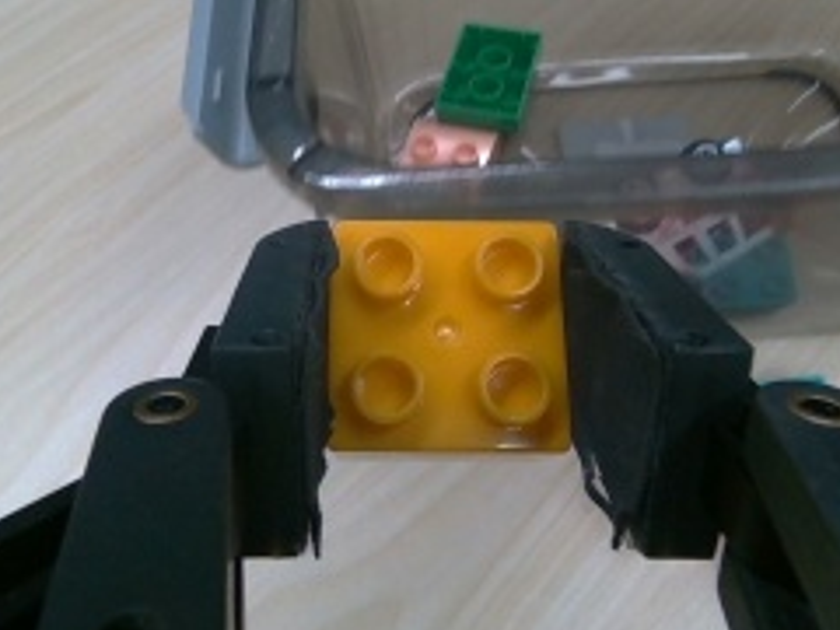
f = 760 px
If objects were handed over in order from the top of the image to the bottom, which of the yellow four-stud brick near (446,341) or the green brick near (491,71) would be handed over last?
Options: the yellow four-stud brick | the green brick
the yellow four-stud brick

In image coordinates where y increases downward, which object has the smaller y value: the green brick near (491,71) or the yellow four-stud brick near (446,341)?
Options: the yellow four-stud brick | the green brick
the green brick

